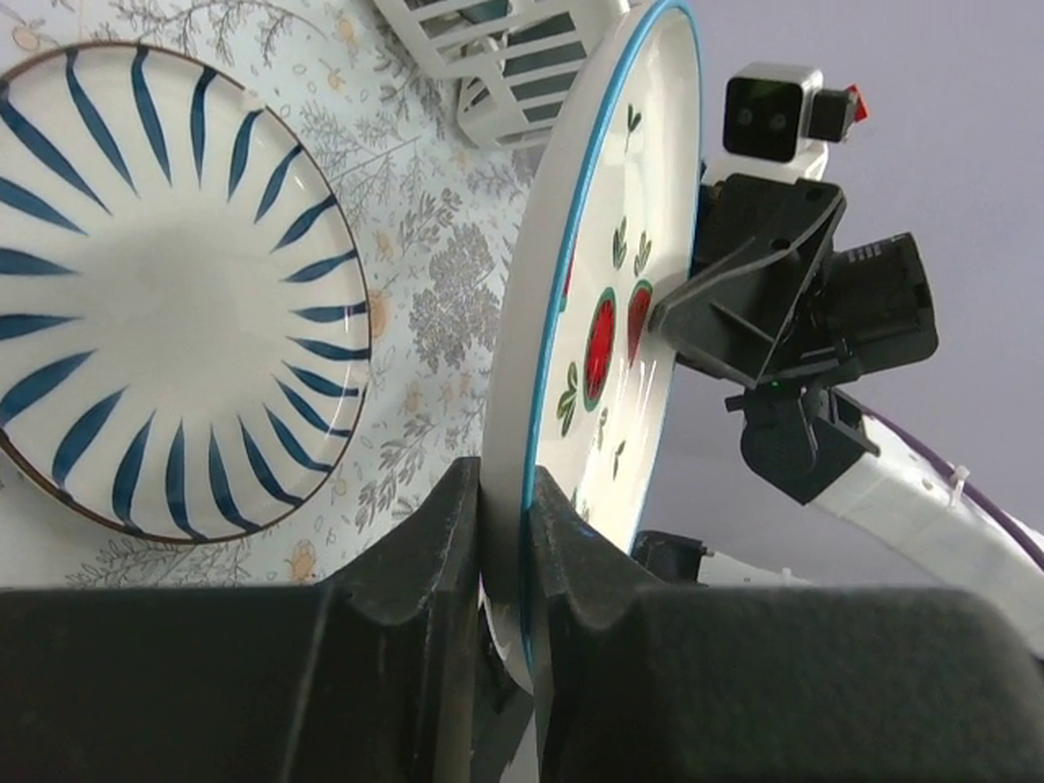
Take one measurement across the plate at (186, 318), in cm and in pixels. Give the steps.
Actual span ≈ 20.0 cm
Edges: (185, 57), (185, 540)
Span in the image = 540 - 57 = 483 px
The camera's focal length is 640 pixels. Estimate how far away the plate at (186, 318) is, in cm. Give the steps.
Depth = focal length × actual span / span in the image = 640 × 20.0 / 483 = 26.5 cm
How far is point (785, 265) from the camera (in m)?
0.291
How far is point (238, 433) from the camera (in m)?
0.286
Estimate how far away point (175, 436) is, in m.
0.258
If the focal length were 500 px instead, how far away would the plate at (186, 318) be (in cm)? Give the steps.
Depth = focal length × actual span / span in the image = 500 × 20.0 / 483 = 20.7 cm
